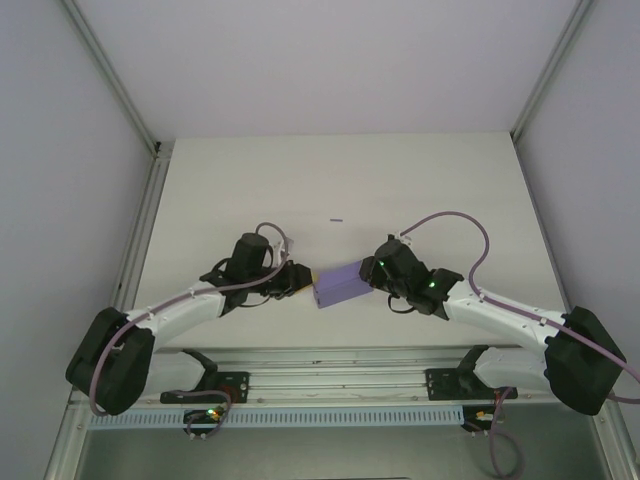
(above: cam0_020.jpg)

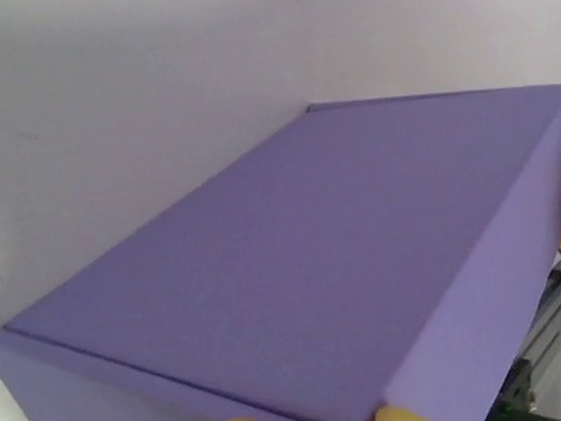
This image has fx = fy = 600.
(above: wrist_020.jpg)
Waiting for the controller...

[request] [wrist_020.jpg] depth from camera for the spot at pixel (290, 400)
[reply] roughly 3.6 inches
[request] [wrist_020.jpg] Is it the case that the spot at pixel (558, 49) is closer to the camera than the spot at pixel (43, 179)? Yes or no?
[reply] no
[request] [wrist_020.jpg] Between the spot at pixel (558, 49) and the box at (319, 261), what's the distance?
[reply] roughly 20.5 inches
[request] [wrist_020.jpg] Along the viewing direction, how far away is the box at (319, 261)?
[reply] roughly 5.1 inches
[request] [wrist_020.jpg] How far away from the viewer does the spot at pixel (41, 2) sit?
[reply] roughly 5.6 inches
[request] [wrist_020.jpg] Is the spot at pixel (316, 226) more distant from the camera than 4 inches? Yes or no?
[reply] yes
